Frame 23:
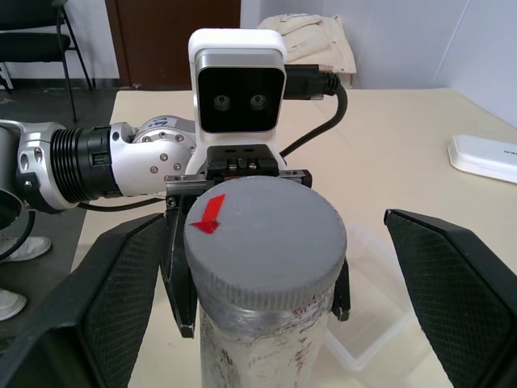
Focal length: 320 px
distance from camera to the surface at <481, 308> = 6.2cm
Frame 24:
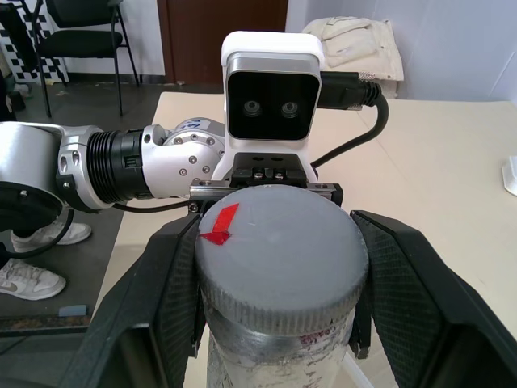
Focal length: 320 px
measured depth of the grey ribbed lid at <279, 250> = 8.4cm
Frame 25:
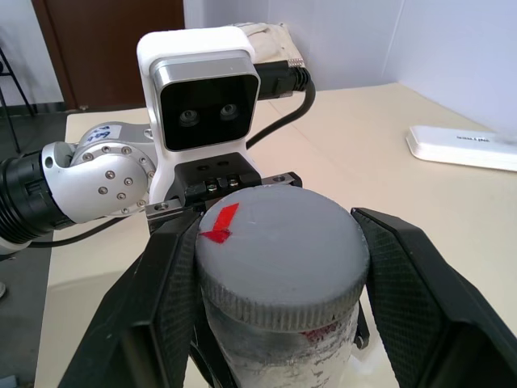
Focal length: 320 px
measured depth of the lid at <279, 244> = 8.5cm
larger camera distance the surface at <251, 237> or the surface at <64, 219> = the surface at <64, 219>
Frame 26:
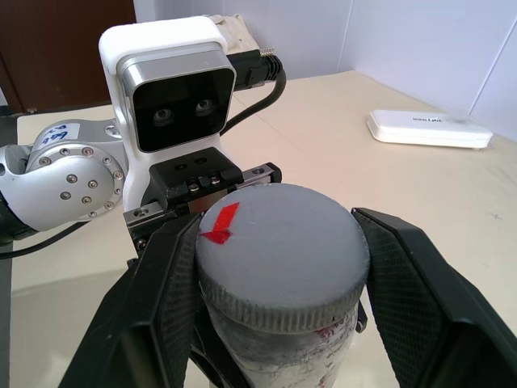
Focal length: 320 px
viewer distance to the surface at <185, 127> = 14.3cm
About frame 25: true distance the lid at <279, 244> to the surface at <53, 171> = 17.5cm
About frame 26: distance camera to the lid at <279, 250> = 8.4cm
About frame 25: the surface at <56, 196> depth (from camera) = 20.1cm
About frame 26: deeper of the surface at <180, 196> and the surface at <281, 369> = the surface at <180, 196>
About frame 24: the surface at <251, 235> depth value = 8.8cm
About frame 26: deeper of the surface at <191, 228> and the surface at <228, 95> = the surface at <228, 95>
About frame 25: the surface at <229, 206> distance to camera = 9.7cm
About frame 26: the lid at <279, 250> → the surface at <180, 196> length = 6.5cm
